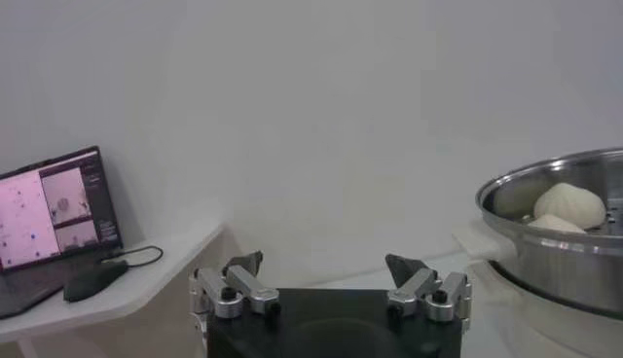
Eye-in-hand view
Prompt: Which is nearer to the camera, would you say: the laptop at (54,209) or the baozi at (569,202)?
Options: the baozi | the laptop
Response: the baozi

